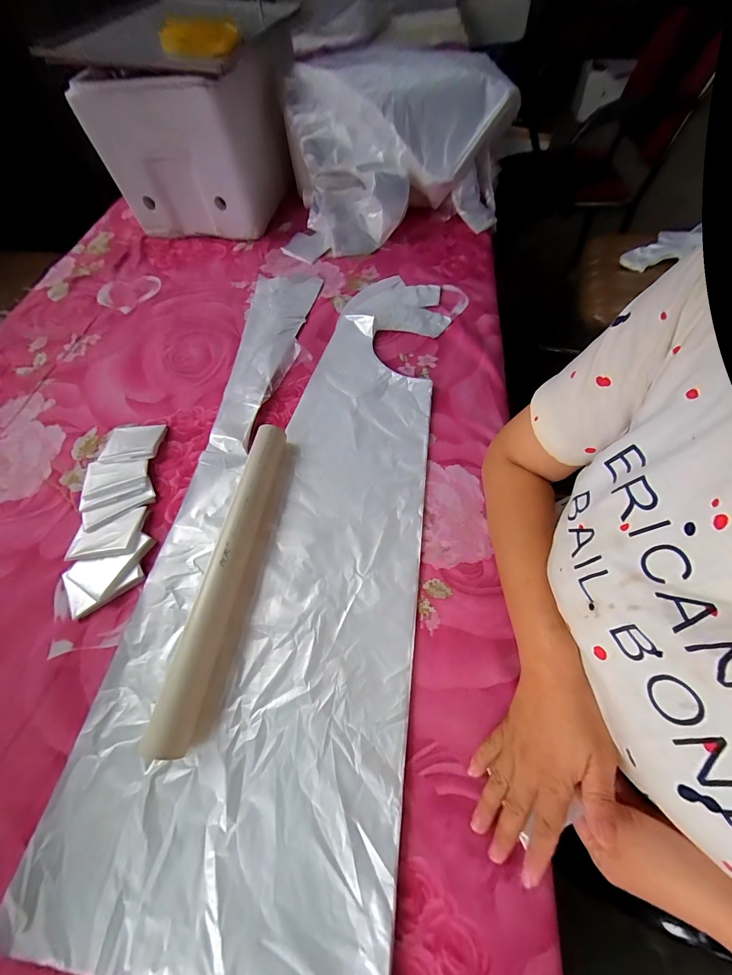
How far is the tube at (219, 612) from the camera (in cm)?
38.2
